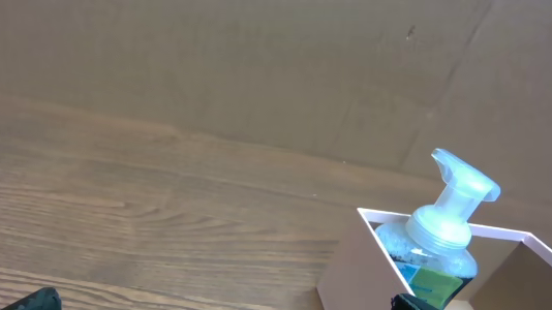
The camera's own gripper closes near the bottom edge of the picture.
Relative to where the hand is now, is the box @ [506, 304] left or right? right
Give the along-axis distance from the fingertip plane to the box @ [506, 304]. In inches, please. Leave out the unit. 6.9
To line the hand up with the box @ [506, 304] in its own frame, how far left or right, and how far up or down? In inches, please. right 10.8; down 7.0
